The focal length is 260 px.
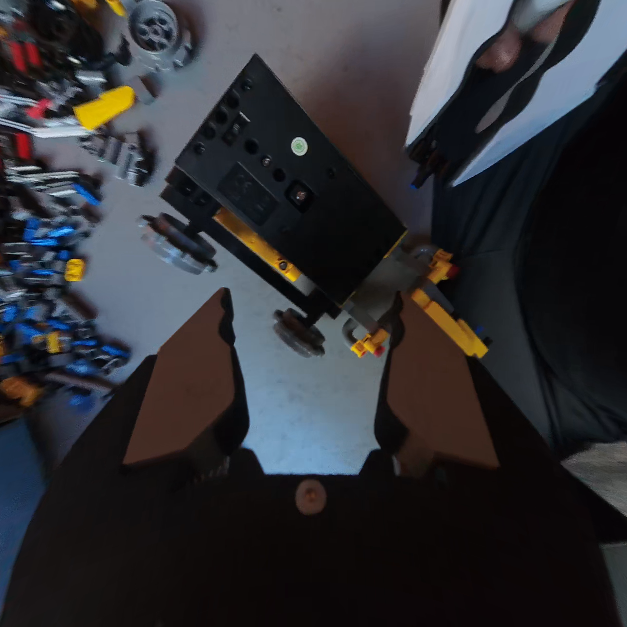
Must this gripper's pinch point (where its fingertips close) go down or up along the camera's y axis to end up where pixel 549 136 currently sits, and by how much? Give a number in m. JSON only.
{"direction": "up", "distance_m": 0.164}

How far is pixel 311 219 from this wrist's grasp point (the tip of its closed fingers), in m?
0.04

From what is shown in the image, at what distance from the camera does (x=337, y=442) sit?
200 millimetres

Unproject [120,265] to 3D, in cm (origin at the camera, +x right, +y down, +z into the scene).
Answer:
(-13.6, -3.4, 18.5)

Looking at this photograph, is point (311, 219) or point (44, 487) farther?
point (44, 487)

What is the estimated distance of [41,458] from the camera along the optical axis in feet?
0.64

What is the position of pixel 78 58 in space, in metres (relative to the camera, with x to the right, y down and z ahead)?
(-0.149, -0.162, 0.167)

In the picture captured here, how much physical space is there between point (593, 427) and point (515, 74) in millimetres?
342

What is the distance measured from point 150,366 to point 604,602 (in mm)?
110

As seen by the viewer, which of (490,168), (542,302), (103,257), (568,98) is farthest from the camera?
(490,168)

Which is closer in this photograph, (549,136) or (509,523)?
(509,523)

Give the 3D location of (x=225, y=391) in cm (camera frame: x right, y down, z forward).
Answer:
(-2.5, 2.2, 7.5)

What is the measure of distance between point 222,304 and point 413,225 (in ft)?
0.48

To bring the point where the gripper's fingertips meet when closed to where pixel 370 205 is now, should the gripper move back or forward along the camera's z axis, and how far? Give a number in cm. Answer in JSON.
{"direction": "back", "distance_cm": 2.3}

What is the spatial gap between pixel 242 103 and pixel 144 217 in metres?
0.07

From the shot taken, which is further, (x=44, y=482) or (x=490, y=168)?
(x=490, y=168)

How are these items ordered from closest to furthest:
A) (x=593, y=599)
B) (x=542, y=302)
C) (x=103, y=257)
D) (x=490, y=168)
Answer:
(x=593, y=599), (x=103, y=257), (x=542, y=302), (x=490, y=168)

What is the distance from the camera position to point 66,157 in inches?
7.03

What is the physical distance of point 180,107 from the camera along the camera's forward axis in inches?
6.99

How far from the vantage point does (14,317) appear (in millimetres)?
182

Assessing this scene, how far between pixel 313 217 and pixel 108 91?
0.18 m

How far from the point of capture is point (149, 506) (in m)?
0.05

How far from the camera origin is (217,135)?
0.348 feet

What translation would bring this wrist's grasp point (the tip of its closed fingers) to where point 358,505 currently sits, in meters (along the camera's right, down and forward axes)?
(0.009, 0.050, -0.104)

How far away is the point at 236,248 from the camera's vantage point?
0.416 feet

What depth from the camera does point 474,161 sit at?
124 millimetres

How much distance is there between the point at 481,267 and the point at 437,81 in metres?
0.22
